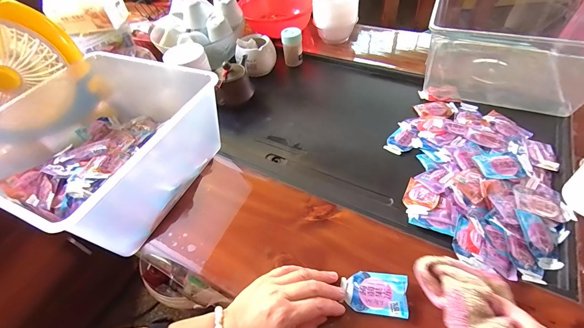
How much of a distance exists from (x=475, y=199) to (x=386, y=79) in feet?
1.263

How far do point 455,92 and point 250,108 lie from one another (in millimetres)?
437

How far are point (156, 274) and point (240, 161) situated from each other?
1.719ft

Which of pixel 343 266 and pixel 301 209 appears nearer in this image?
pixel 343 266

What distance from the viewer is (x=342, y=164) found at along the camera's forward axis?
52.0 cm

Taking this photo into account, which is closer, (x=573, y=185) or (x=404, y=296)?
(x=404, y=296)

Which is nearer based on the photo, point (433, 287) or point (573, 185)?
point (433, 287)

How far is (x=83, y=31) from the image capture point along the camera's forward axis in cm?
64.5

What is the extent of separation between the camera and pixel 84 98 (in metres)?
0.580

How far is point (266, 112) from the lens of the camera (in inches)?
24.86

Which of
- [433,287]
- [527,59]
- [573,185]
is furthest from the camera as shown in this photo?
[527,59]

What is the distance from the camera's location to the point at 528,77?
606 mm

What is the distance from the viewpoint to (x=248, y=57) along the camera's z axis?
0.670 meters

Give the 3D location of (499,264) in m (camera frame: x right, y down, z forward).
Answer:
(0.262, 0.126, 0.361)

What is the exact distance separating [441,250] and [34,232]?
3.170 feet

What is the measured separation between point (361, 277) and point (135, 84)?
587 mm

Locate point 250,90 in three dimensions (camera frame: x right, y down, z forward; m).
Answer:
(-0.094, -0.163, 0.640)

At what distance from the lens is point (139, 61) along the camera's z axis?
0.562m

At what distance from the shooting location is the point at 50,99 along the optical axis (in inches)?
20.58

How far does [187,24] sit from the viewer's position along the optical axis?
2.350 feet

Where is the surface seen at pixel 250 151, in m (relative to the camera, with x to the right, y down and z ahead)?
(-0.082, -0.025, 0.566)

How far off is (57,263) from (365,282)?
94.5 centimetres

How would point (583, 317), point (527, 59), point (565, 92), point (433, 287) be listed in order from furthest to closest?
point (527, 59), point (565, 92), point (583, 317), point (433, 287)
